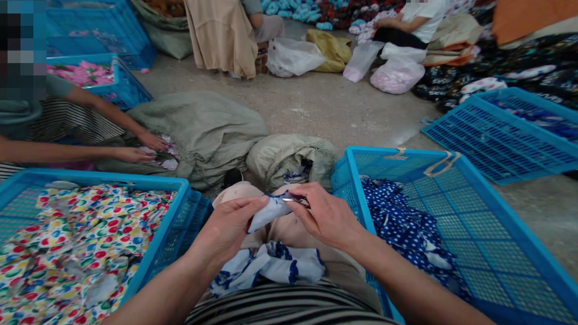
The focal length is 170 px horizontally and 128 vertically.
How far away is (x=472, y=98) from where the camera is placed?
1104 millimetres

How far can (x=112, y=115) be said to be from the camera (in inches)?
27.43

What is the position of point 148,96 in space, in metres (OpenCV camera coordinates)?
(-0.945, -0.588, 1.051)

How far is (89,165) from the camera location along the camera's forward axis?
84.0cm

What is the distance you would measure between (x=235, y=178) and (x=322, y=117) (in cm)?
95.5

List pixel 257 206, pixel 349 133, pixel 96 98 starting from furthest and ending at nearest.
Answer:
pixel 349 133
pixel 96 98
pixel 257 206

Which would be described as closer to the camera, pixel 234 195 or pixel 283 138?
pixel 234 195

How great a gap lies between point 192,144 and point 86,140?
554 millimetres

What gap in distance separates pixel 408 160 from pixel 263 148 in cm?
66.3

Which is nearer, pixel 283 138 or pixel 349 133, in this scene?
pixel 283 138

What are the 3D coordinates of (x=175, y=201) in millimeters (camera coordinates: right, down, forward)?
(-320, 144, 458)

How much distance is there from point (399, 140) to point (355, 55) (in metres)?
1.240

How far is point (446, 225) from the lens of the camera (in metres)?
0.768

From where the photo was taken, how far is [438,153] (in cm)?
71.1

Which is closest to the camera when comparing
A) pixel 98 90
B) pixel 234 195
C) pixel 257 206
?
pixel 257 206

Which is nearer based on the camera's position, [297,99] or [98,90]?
[98,90]

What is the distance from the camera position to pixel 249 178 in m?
0.972

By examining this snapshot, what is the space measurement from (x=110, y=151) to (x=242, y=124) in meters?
0.586

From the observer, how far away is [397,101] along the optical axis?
1716mm

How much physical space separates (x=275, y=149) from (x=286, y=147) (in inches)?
2.10

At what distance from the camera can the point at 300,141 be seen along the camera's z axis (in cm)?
81.3

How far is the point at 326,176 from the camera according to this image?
2.557ft

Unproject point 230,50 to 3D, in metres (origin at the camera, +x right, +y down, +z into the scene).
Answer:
(-0.448, -1.136, 1.225)
